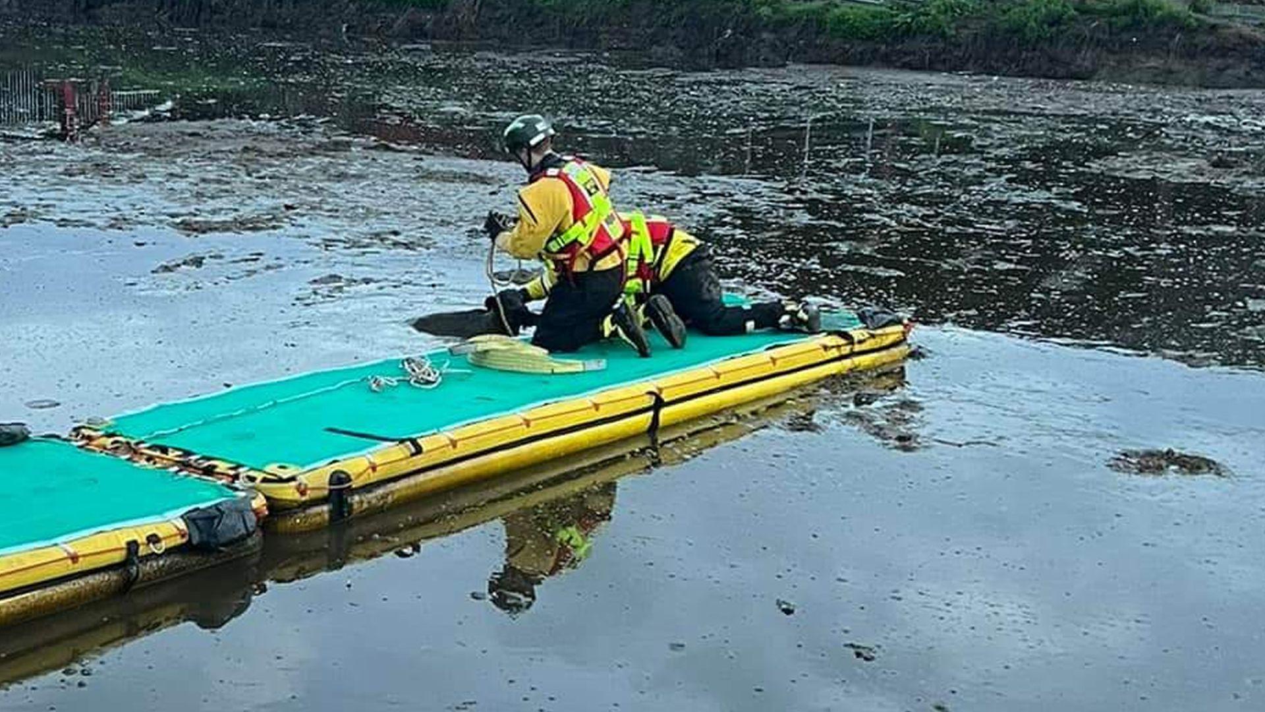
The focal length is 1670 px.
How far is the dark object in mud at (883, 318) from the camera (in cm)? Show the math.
Opposite edges: (859, 320), (900, 315)
Physical size ≈ 26.6 cm
Apparent size = √((900 − 859)² + (320 − 315)²) = 41 px
Depth = focal length × physical size ÷ apparent size = 1670 × 26.6 ÷ 41 = 1083.5 cm
